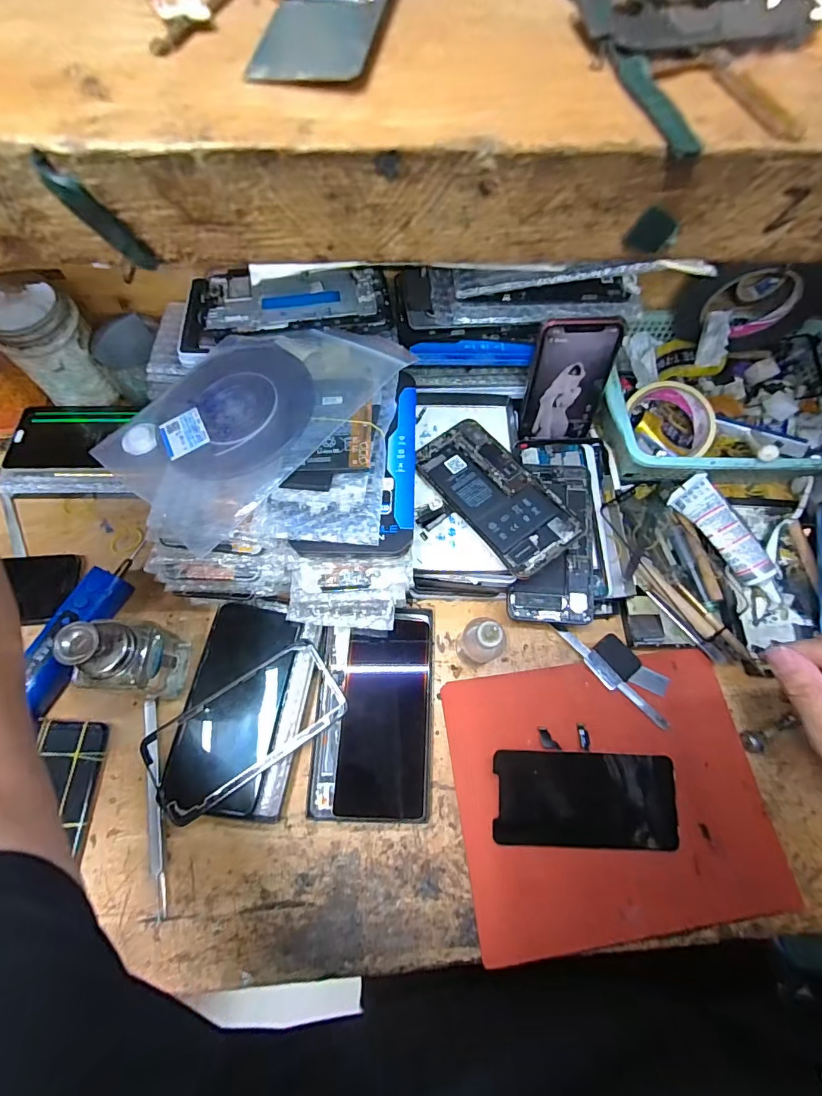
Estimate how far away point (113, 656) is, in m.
0.33
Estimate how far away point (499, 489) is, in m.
0.41
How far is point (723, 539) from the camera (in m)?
0.45
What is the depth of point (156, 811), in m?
0.37
